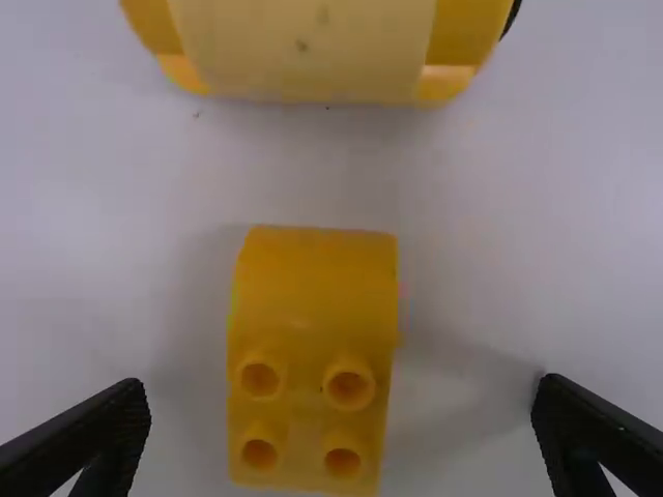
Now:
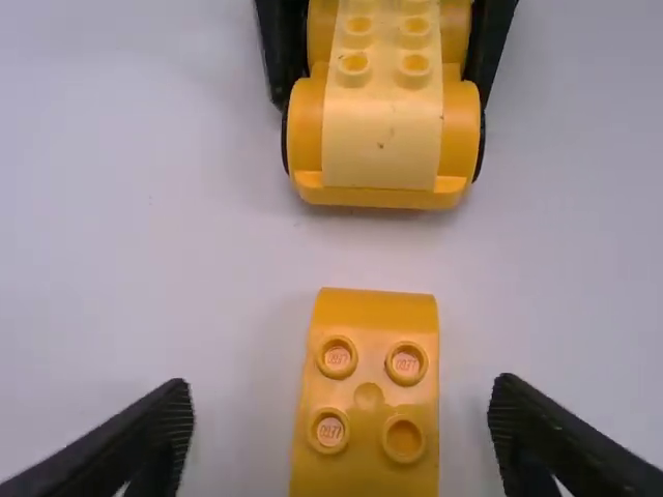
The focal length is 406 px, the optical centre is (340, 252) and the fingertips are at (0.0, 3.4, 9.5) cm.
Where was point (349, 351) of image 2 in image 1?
[276, 369]
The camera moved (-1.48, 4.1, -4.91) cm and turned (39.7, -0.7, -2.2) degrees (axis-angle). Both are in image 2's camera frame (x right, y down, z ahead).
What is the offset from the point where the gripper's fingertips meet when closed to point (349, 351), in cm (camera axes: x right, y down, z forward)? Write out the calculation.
Match in image 1: (276, 369)
Lens distortion: small
Without the rotation = (276, 369) rotated by (-39.7, 0.7, 2.2) degrees = (223, 841)
Parallax in y = 841 - 351 = 490 px
Pixels from centre = 841 - 252 = 589 px
Depth = (focal length × move down - pixels from centre × move ahead) / parallax = (406 × 4.1 - 589 × (-4.91)) / 490 = (1664.6 - (-2891.99)) / 490 = 4556.59 / 490 = 9.3 cm
Right of the camera = (x - centre x) × depth / focal length = (349 - 340) × 9.3 / 406 = 0.2 cm
Down from the camera = (y - centre y) × depth / focal length = (351 - 252) × 9.3 / 406 = 2.3 cm
Offset = (right, down, depth) - fingertips = (0.2, 2.3, 9.3) - (0.0, 3.4, 9.5) = (0.2, -1.1, -0.2) cm
Would the fingertips close on that exact spot? maybe
